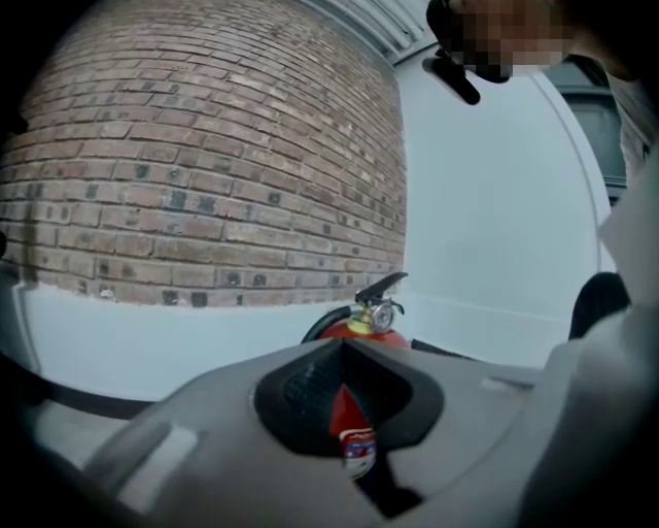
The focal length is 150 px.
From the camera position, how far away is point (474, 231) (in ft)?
1.980

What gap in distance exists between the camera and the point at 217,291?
332 mm

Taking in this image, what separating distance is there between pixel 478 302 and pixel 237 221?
0.992 m

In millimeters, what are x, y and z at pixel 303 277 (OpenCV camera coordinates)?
(-101, 50, 483)

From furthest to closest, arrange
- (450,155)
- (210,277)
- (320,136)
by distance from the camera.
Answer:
(450,155) → (320,136) → (210,277)

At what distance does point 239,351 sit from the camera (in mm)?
345

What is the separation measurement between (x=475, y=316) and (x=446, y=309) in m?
0.145

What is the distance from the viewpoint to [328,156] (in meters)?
0.507

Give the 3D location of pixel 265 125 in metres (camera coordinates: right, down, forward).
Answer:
(-0.212, -0.415, 0.356)

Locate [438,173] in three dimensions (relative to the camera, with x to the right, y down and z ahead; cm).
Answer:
(59.3, -51.0, 72.8)

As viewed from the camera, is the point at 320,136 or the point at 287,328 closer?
the point at 287,328

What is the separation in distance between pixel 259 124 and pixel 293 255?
1.376 ft

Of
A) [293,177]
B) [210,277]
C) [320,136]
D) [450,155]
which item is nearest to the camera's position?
[210,277]

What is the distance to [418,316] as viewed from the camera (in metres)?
0.766

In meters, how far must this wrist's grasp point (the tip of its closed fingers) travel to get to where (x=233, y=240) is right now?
0.374

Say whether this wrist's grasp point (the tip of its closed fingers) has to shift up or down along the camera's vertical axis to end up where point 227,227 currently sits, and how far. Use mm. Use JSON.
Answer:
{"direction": "up", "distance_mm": 140}

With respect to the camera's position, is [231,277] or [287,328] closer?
[231,277]

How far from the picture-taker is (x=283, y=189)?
0.421 m

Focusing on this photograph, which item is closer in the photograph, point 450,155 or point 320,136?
point 320,136

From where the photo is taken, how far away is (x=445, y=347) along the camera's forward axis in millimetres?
637

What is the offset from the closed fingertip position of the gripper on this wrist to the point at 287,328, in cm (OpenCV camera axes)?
(-15.1, 14.7, 32.7)

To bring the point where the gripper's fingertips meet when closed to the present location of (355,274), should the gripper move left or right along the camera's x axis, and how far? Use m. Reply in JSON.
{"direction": "right", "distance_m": 0.076}

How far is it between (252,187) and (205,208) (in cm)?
13.4

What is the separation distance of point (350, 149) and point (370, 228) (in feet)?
1.159

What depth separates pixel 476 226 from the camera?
0.595m

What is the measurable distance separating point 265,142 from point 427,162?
0.904m

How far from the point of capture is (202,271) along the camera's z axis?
0.308m
